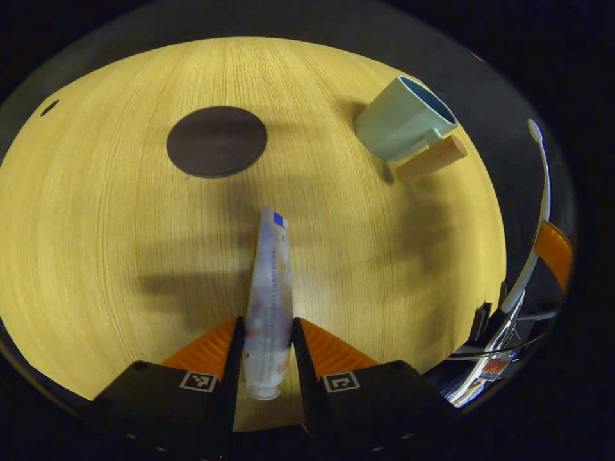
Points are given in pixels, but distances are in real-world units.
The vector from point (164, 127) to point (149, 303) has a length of 24.2 cm.
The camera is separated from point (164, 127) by 18.1 cm.
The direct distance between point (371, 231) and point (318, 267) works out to 8.6 cm.
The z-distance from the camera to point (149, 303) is 15.0 cm.
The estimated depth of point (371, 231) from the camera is 24.6 cm.
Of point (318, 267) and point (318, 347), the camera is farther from point (318, 267).
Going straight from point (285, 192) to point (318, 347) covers 17.2 cm.
